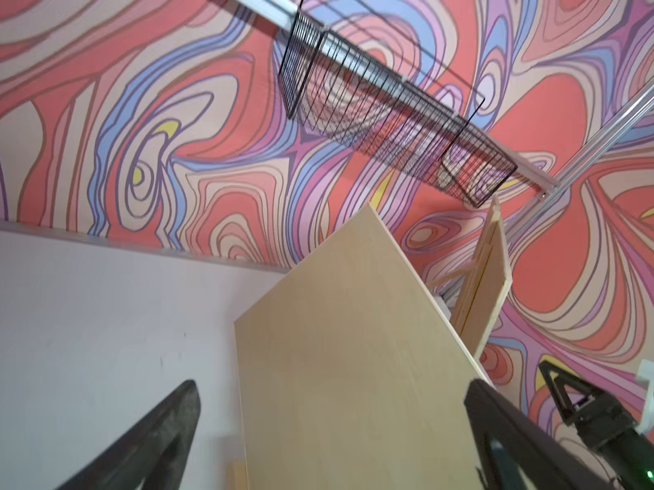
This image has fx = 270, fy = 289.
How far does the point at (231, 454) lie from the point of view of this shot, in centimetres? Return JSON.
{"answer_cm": 38.4}

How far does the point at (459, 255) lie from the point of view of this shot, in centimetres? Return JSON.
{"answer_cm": 87.8}

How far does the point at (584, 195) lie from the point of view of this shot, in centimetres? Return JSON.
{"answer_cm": 69.2}

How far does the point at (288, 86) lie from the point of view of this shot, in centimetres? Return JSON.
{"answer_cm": 46.4}

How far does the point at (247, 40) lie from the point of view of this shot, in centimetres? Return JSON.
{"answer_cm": 41.0}

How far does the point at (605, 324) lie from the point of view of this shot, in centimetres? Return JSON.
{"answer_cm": 61.3}

